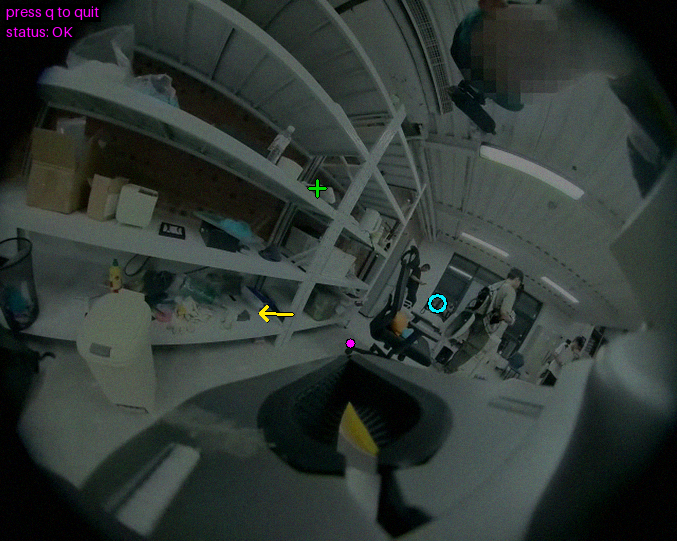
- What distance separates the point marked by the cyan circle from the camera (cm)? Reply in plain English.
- 454.0 cm, roughly.
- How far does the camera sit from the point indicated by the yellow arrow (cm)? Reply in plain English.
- Approximately 100.5 cm.
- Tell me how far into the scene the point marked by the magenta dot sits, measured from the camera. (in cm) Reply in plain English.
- It's 157.2 cm away.
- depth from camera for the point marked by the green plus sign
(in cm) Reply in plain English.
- 83.9 cm or so.
